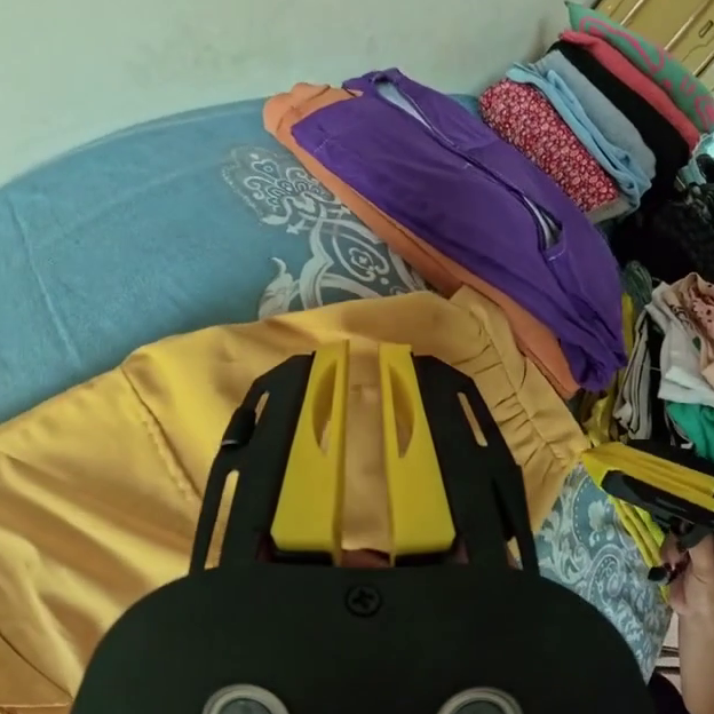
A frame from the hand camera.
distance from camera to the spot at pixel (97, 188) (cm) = 20
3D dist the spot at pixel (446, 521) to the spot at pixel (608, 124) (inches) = 27
